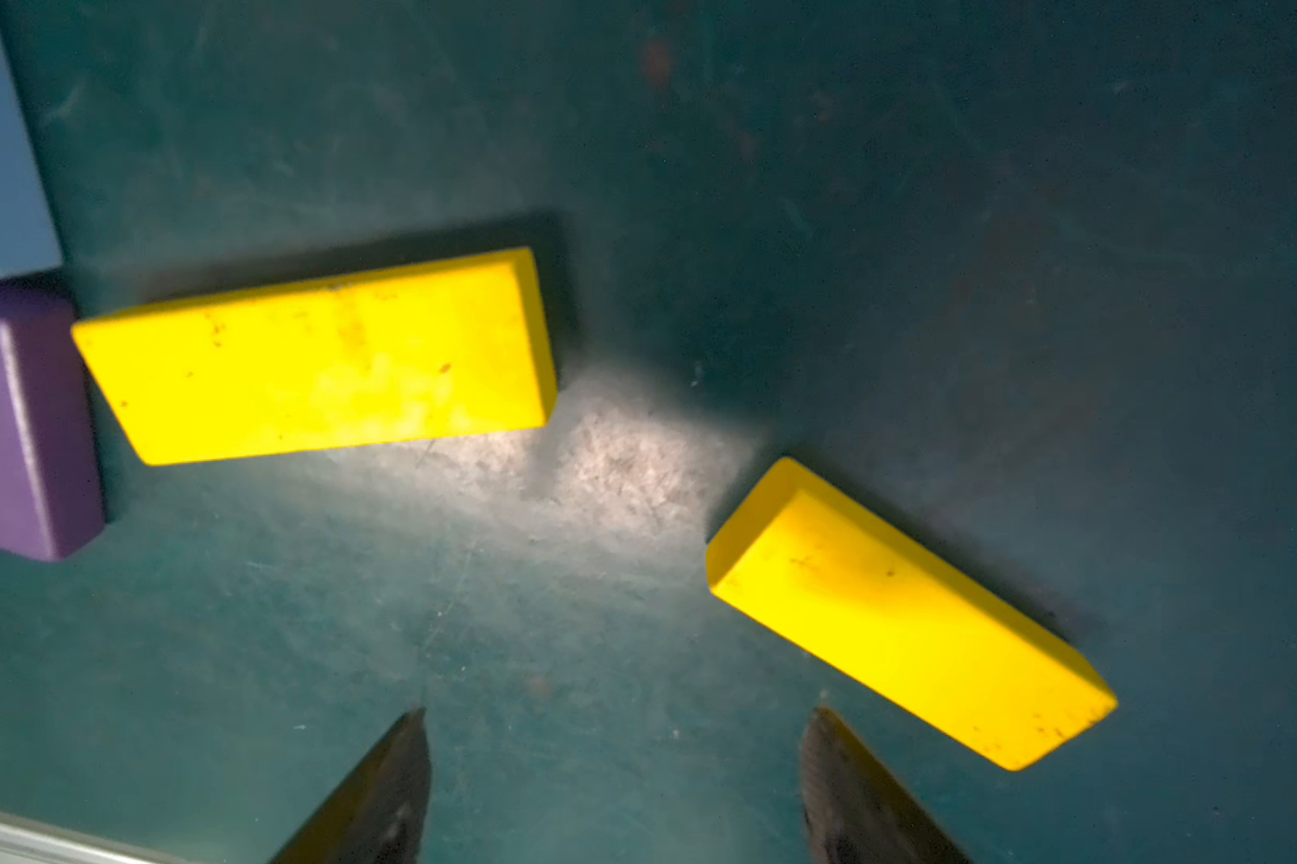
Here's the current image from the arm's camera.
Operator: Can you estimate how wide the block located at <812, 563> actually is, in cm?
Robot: Around 3.1 centimeters
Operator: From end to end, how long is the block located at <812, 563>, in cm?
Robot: Around 9.3 centimeters
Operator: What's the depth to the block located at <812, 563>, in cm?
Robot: Around 11.0 centimeters
